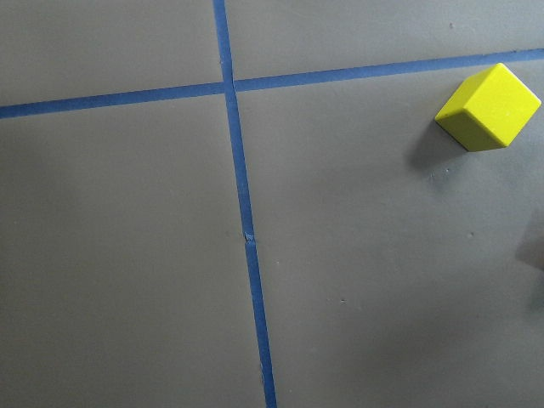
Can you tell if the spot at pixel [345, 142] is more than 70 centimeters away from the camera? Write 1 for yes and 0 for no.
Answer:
0
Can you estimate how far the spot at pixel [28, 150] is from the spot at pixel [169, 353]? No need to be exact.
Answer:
21 centimeters
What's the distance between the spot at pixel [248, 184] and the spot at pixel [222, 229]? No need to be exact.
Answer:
5 centimeters
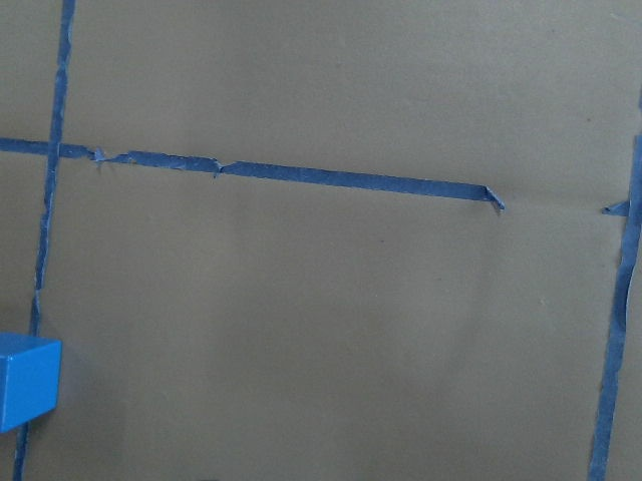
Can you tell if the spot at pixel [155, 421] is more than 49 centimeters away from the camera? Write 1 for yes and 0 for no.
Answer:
0
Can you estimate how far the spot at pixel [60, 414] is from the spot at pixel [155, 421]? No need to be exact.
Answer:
7 centimeters
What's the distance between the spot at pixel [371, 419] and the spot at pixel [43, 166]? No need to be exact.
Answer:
30 centimeters
